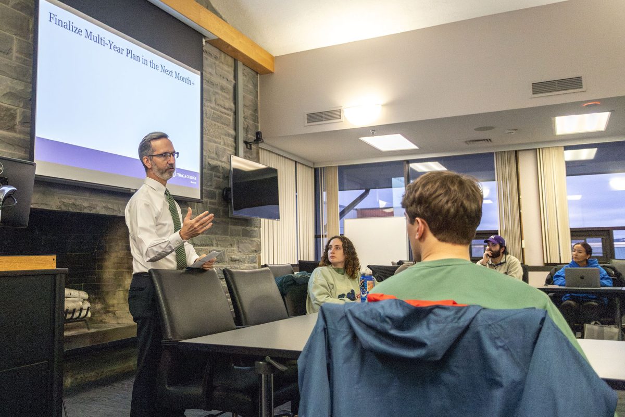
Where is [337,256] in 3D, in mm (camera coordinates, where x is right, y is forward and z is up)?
(168, 3334, -324)

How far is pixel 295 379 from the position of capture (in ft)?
7.02

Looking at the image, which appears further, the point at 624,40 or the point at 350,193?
the point at 350,193

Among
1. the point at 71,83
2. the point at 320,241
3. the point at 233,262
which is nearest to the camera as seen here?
the point at 71,83

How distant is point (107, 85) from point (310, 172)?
14.5 ft

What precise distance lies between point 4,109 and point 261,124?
3394mm

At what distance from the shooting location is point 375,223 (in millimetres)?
7234

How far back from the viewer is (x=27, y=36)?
3.13 meters

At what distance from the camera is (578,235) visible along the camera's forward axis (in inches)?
259

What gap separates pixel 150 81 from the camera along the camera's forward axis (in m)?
4.09

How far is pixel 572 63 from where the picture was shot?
4.80m

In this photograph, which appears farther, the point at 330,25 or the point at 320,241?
the point at 320,241

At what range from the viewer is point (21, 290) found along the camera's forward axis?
1.88 metres

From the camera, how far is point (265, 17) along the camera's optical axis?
545 centimetres

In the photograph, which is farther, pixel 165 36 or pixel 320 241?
pixel 320 241

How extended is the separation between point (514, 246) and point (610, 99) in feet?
8.26

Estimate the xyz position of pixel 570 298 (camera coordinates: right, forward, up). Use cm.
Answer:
(261, 498, -92)

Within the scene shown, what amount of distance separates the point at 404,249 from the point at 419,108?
2358 mm

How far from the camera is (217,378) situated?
2.06 m

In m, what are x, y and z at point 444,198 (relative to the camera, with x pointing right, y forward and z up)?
(0.30, 1.13, 0.02)

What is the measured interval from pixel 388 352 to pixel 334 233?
681 cm

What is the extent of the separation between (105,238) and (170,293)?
2.35 metres

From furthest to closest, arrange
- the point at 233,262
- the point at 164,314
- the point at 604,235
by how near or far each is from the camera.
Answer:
the point at 604,235, the point at 233,262, the point at 164,314
